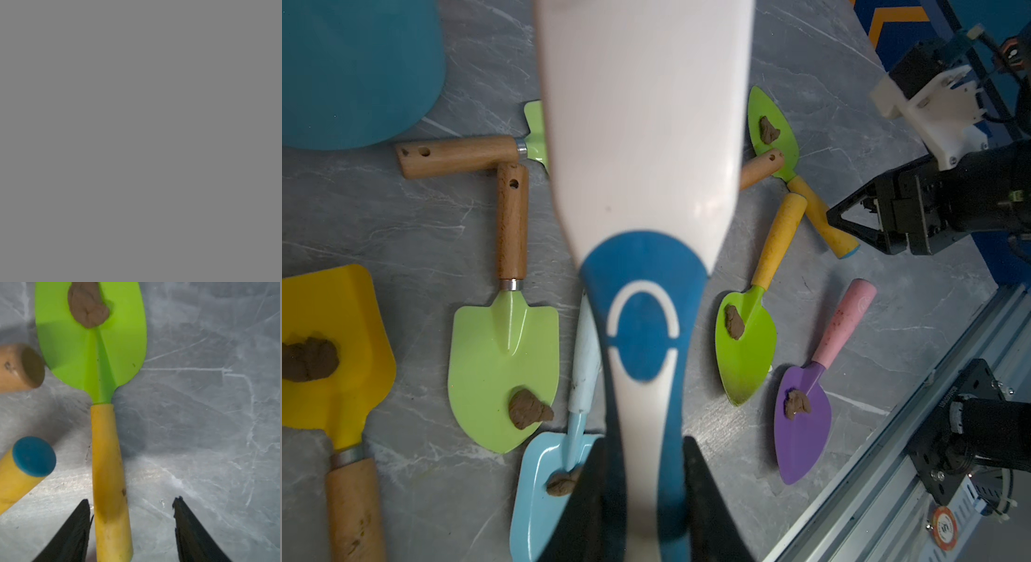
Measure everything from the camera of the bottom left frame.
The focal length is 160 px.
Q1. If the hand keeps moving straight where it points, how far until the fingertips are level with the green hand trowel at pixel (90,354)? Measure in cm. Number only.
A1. 5.4

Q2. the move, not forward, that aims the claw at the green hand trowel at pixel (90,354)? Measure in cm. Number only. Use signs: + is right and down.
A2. -3.1, -7.6

